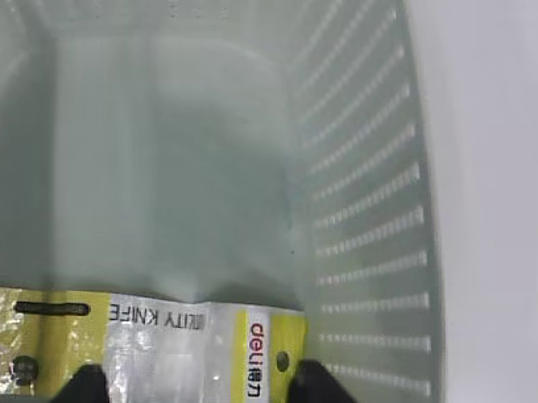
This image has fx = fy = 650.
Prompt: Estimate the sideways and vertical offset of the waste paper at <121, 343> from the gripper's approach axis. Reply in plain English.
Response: In gripper coordinates, pointing the fingers straight at the waste paper at <121, 343> calls for a shift of 2.4 centimetres left and 5.1 centimetres down.

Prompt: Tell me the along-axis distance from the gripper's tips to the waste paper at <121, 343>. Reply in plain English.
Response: The forward distance from the fingertips along the approach axis to the waste paper at <121, 343> is 9.3 centimetres.

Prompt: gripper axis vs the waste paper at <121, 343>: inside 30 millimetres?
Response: no

